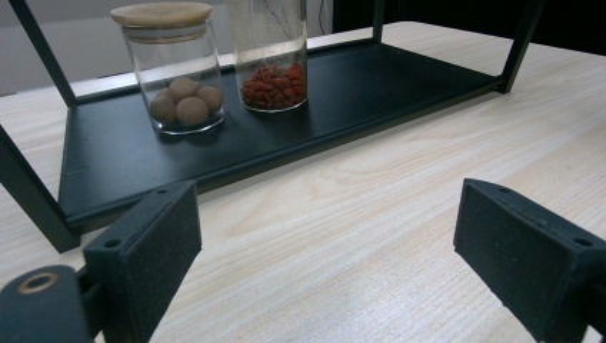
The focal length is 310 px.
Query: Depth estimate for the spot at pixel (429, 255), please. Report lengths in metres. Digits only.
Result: 0.157
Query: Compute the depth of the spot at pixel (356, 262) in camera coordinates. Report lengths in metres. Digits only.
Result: 0.155
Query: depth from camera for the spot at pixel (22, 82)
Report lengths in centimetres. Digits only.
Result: 125.6
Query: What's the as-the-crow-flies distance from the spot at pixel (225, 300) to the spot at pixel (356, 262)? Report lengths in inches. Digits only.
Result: 2.6
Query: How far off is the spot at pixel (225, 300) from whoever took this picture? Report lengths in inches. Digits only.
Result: 5.5
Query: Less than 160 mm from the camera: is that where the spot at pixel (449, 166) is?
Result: No.
